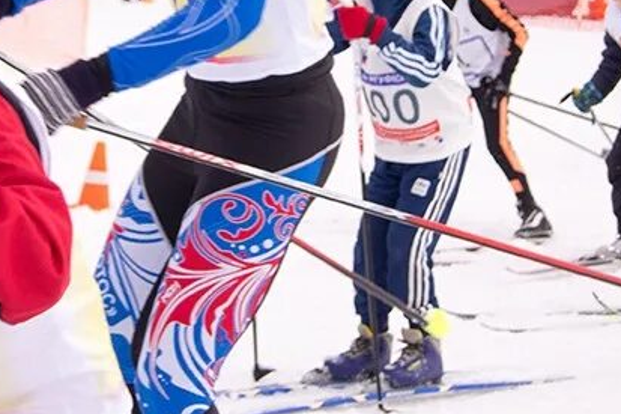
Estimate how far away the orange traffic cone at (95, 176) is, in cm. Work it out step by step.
Edges: (105, 142), (85, 208)
Actual size ~ 40.0 cm
Size in pixels = sqrt((105 - 85)**2 + (208 - 142)**2) = 69 px
Focal length ~ 1540 px
Distance = focal length * actual size / size in pixels = 1540 * 40.0 / 69 = 892.8 cm
